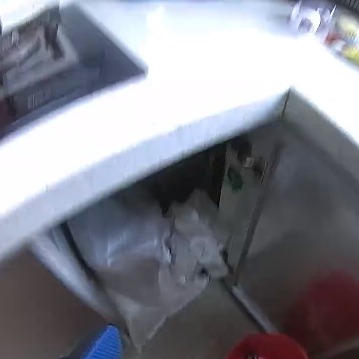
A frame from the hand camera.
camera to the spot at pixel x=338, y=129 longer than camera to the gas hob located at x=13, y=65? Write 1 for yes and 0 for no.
0
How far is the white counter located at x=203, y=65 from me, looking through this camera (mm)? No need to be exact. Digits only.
360
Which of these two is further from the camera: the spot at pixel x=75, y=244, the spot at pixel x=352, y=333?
spot at pixel x=75, y=244
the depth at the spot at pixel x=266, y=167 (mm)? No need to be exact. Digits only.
461
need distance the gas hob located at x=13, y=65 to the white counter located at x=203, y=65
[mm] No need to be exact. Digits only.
271
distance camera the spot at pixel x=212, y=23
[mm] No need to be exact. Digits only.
455
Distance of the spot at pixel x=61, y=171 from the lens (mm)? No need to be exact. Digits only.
261
